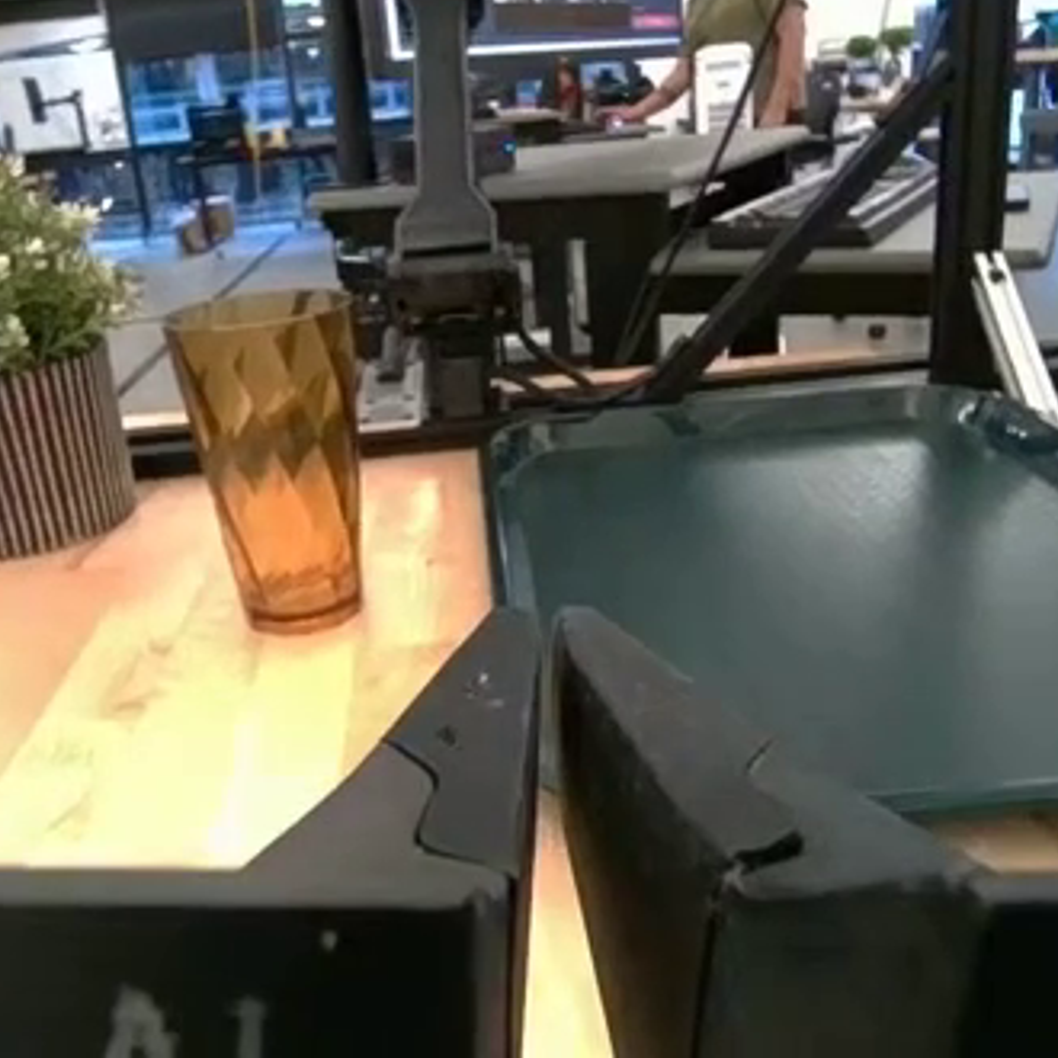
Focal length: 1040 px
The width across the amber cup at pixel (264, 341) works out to 0.07 m.
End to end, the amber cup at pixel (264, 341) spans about 0.16 m.
